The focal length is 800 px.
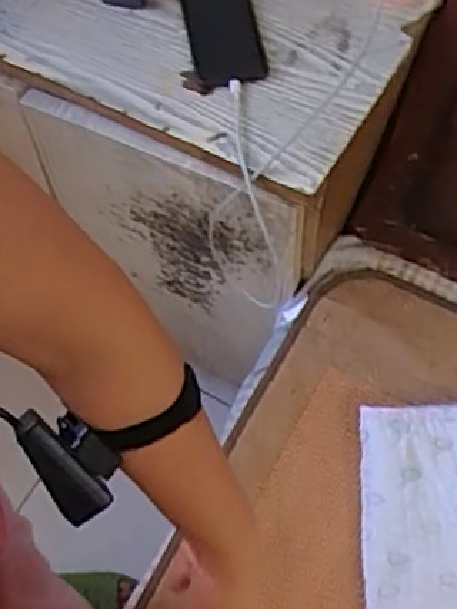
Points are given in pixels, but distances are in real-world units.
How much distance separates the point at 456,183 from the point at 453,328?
0.558 ft

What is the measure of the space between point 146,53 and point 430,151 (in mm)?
358

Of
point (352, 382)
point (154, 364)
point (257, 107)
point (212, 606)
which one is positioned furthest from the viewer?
point (352, 382)

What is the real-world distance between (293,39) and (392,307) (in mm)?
331

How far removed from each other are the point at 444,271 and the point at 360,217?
4.75 inches

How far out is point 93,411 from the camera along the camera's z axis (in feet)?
1.493

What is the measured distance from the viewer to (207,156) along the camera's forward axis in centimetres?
82.3

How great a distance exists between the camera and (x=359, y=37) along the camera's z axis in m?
0.884

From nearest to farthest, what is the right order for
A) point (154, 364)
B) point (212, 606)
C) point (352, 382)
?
1. point (154, 364)
2. point (212, 606)
3. point (352, 382)

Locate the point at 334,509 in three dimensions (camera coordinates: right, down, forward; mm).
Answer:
(111, 216, 879)

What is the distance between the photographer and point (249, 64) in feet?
2.776

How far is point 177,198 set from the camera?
915 millimetres

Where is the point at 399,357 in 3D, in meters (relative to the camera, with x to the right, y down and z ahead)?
(0.193, 0.058, 0.939)

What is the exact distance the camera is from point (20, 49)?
0.868 metres

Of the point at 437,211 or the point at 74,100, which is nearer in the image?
the point at 74,100

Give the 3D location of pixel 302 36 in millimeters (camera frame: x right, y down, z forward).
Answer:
(82, -304, 891)

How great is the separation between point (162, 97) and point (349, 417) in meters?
0.406

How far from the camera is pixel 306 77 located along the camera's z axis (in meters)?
0.859

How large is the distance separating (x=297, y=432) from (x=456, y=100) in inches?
16.74

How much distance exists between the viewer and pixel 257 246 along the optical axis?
3.018ft

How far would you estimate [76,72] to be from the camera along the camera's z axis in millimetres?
857

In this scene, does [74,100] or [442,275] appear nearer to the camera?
[74,100]

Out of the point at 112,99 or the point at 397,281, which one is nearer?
the point at 112,99
